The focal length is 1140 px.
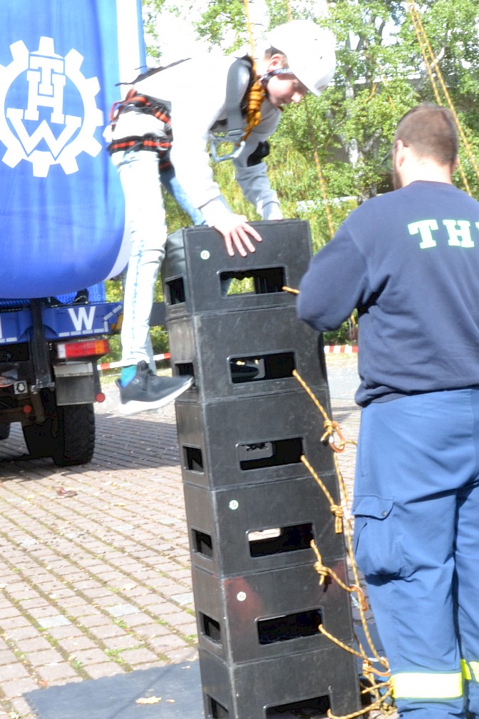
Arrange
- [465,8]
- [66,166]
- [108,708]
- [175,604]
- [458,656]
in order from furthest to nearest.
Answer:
1. [465,8]
2. [66,166]
3. [175,604]
4. [108,708]
5. [458,656]

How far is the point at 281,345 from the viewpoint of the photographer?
156 inches

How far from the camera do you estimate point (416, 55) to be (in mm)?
28913

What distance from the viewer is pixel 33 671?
5060 millimetres

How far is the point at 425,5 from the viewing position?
2958 centimetres

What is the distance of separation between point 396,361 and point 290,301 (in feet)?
1.87

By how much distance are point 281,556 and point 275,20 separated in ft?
91.2

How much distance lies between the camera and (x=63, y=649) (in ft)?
17.6

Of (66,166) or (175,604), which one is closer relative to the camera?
(175,604)

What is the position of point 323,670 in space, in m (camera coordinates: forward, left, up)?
(4.03, -0.29, -1.07)

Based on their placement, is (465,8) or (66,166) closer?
(66,166)

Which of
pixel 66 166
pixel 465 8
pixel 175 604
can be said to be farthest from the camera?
pixel 465 8

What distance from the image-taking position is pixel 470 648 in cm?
368

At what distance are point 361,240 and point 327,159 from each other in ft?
91.1

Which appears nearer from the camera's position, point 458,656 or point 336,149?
point 458,656

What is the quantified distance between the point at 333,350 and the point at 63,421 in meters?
16.9

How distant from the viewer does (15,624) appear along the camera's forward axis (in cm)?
591

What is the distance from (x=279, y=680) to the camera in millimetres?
3948

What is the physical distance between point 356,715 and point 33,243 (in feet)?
20.5

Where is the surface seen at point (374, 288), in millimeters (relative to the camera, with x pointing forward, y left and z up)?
(3533, -419, 221)

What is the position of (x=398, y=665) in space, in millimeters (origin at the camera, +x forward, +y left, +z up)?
(3585, -487, -936)

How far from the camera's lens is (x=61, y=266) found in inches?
381

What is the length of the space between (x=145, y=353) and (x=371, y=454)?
1.23 m
